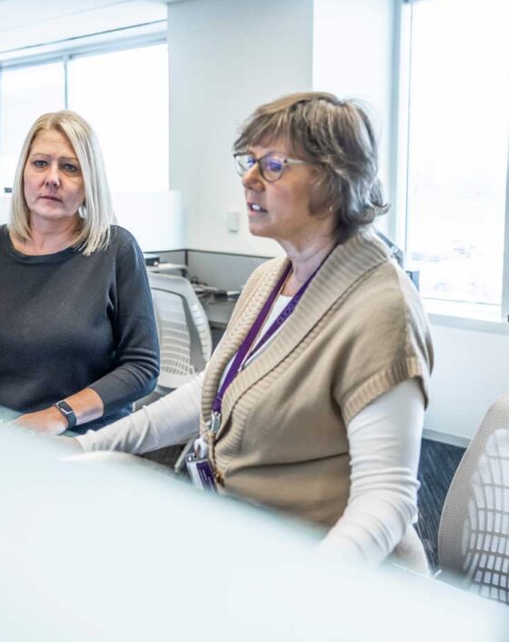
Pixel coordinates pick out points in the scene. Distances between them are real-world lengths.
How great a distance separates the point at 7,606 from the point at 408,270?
4.00 meters

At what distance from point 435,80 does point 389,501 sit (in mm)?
3663

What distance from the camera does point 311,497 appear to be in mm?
1132

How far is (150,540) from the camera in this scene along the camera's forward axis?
0.44 metres

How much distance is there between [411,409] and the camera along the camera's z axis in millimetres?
1070

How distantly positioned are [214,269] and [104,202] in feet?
9.60

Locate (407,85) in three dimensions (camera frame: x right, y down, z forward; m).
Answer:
(0.77, -1.19, 4.43)

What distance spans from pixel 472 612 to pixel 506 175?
3.92 m

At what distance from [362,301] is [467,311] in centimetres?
325

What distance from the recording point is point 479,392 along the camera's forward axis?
4.11 m

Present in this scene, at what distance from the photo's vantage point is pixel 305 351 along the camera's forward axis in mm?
1139

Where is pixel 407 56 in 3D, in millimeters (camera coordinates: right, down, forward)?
(765, -1329, 4399)

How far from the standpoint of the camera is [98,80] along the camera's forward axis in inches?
247

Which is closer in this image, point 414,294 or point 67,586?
point 67,586

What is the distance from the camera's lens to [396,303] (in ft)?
3.65

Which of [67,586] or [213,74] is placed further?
[213,74]

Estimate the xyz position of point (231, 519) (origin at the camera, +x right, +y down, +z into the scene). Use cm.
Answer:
(-1, 10, 45)

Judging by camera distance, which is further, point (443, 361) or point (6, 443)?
point (443, 361)

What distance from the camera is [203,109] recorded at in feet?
15.3

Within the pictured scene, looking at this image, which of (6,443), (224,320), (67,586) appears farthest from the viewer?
(224,320)

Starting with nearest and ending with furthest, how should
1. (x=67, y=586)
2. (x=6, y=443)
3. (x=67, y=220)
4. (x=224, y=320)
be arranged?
(x=67, y=586)
(x=6, y=443)
(x=67, y=220)
(x=224, y=320)

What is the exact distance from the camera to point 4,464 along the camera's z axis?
0.52 metres

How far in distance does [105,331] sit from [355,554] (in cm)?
100
